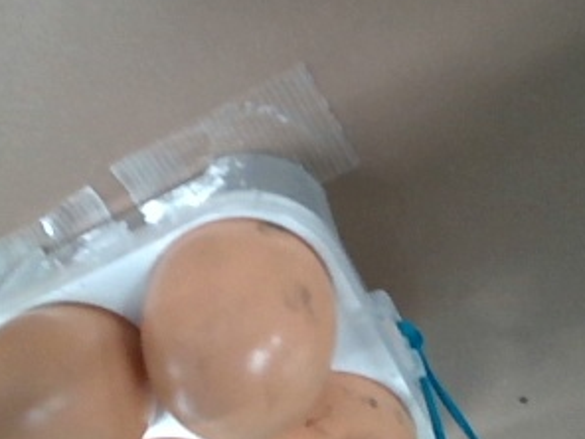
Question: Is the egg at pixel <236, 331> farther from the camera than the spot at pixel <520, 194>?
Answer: no

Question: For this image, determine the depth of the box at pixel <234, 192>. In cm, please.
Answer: approximately 17.5 cm

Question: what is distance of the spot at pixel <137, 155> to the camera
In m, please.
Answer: approximately 0.197 m

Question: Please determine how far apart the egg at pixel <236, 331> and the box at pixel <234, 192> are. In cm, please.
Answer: approximately 3.4 cm

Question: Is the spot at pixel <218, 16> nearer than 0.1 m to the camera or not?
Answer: no

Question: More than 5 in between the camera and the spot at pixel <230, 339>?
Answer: yes

